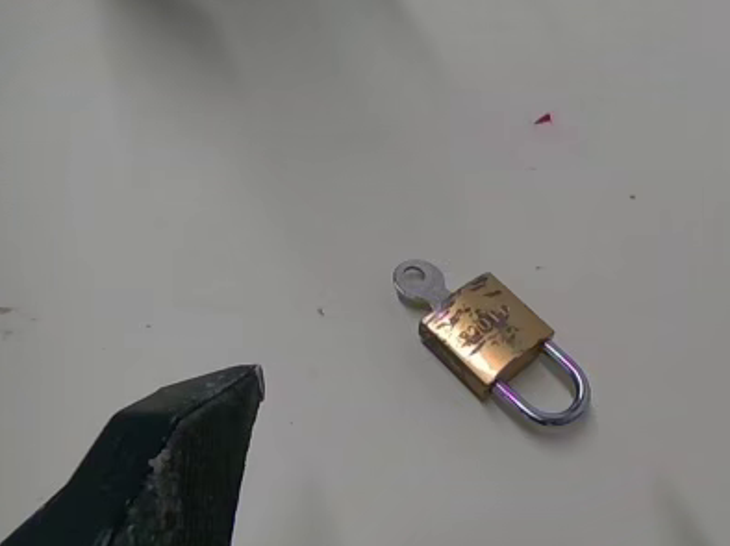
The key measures 0.5 inches across.
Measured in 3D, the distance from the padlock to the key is 1.0 inches.
